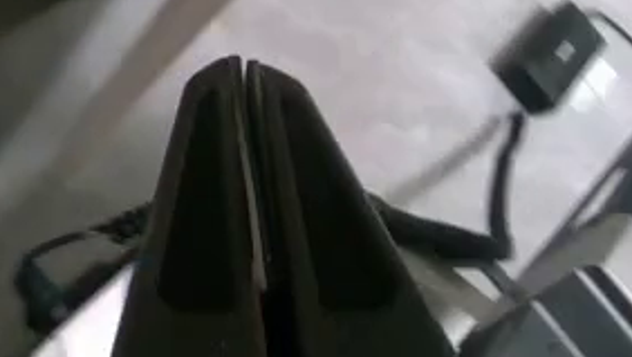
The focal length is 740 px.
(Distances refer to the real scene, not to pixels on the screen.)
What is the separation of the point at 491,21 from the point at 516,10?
6.2cm

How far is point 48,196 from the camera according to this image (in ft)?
2.343

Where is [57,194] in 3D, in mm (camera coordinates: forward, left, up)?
(721, 267, -17)

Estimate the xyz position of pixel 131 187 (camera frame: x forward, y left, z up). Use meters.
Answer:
(0.772, 0.201, -0.010)

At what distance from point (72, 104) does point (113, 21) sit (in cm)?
11.2

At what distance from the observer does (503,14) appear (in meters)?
1.136

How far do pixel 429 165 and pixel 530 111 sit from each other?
21.0 centimetres

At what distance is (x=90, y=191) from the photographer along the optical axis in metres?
0.745

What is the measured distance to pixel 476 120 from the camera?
1066 millimetres

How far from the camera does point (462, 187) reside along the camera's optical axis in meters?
1.033

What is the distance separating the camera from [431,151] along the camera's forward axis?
3.311ft

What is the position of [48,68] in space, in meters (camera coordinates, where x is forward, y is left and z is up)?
(0.736, 0.285, 0.117)

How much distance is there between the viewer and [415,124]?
998mm

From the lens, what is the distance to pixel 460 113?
3.442 ft

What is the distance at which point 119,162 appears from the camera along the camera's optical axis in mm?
771
